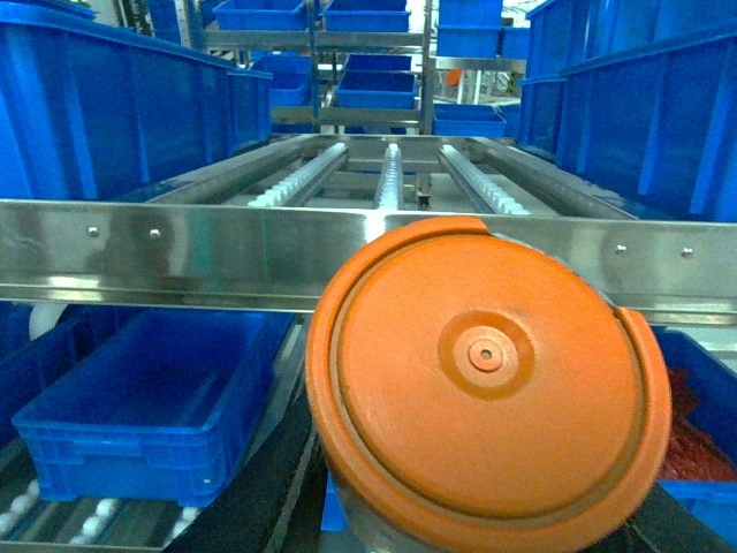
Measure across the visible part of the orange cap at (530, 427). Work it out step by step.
Actual span ≈ 4.9 cm
Edge pixels: (324, 294), (642, 500)
Span in the image = sqrt((642 - 324)^2 + (500 - 294)^2) = 379 px
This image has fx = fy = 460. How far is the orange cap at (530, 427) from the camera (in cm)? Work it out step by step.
Depth = focal length * actual span / span in the image = 460 * 4.9 / 379 = 5.9 cm
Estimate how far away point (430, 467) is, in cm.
6.0
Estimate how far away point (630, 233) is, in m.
0.388
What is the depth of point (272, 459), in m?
0.068
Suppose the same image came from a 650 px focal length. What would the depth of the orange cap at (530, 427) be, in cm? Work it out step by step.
Depth = focal length * actual span / span in the image = 650 * 4.9 / 379 = 8.4 cm
